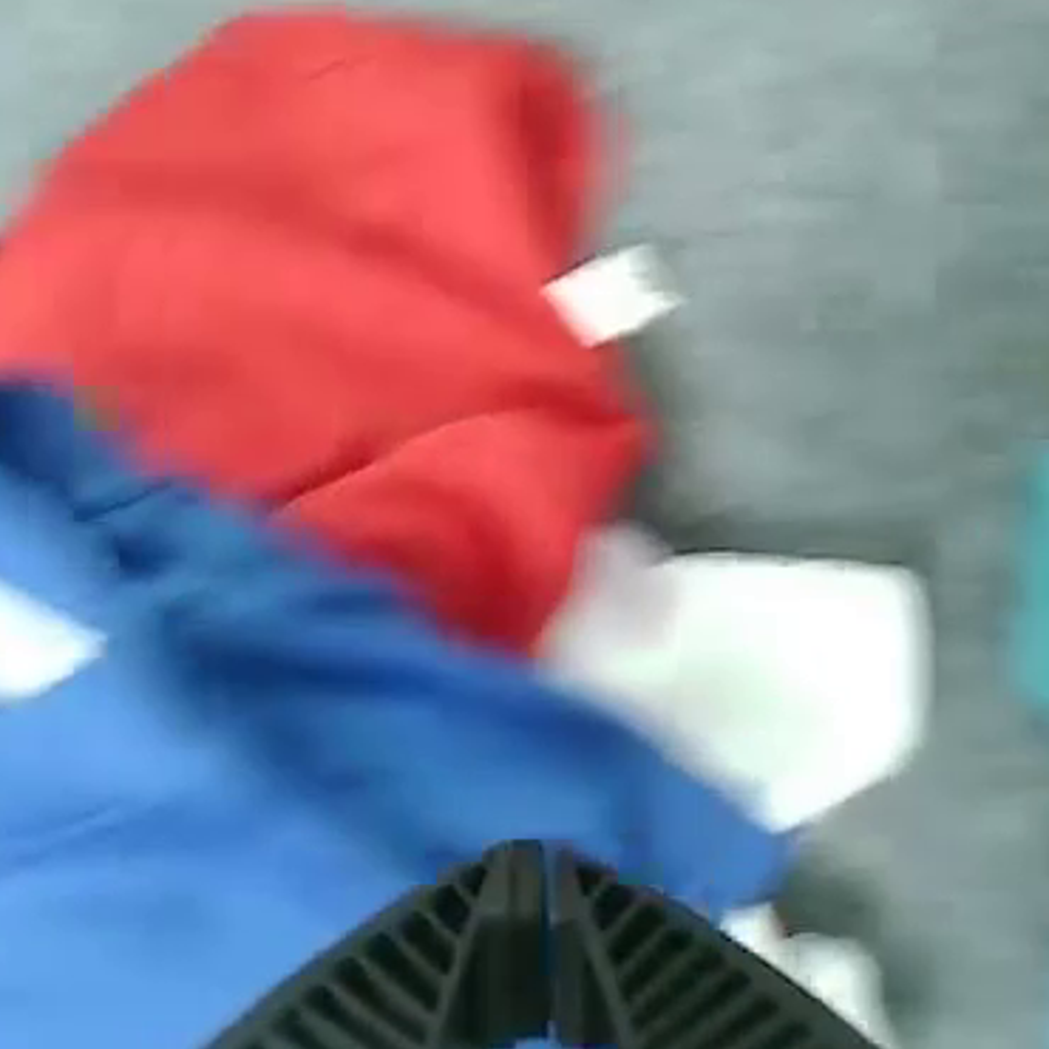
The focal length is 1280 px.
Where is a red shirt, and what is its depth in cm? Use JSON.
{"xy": [335, 259], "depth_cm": 24.0}
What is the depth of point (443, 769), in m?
0.179
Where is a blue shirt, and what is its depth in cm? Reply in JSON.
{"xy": [77, 829], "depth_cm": 17.6}
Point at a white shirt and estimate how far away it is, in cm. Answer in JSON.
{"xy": [758, 642], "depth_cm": 22.9}
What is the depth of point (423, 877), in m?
0.167
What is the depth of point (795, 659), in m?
0.230
